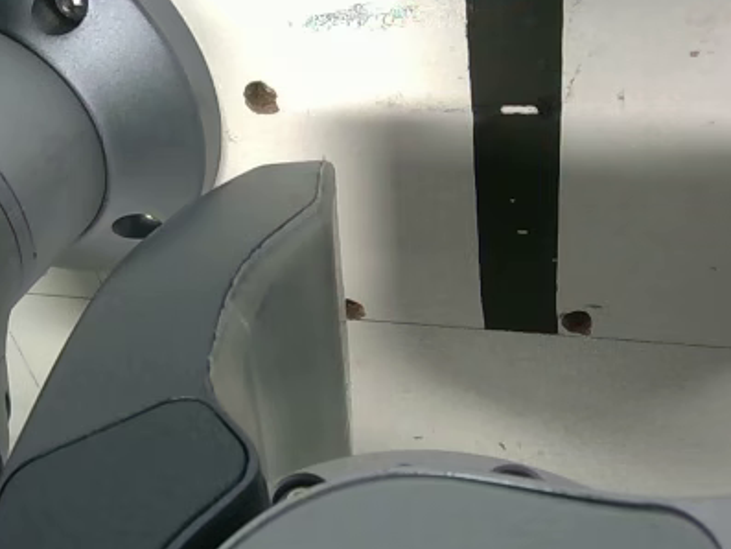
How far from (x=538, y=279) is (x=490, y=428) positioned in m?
0.063

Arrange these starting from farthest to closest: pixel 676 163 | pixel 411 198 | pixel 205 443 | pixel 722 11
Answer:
pixel 411 198 > pixel 676 163 > pixel 722 11 > pixel 205 443

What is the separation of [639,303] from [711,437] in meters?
0.055

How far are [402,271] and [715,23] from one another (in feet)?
0.318

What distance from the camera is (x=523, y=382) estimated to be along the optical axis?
8.57 inches

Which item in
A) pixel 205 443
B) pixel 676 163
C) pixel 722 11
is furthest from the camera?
pixel 676 163

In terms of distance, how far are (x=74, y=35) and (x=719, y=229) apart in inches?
6.13

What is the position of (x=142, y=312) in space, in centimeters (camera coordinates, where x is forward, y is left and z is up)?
(8.6, 2.7, -0.5)

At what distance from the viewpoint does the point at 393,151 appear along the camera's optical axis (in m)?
0.179

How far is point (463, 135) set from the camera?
0.171m

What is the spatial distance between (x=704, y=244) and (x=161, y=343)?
0.463ft

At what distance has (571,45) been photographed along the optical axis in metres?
0.153

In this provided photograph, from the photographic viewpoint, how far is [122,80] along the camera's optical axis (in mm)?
163

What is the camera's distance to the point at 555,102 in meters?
0.161

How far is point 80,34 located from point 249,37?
39 millimetres

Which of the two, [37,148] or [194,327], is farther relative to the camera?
[37,148]

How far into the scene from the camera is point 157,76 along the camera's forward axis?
0.544ft

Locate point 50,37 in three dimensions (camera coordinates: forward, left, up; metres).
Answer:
(0.155, 0.071, 0.053)

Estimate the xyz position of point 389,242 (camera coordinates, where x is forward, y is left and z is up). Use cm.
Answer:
(19.7, -0.6, 0.9)

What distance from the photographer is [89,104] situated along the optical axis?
0.162 metres

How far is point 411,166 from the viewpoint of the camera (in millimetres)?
180

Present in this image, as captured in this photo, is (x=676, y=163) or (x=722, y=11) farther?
(x=676, y=163)

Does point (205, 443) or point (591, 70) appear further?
point (591, 70)
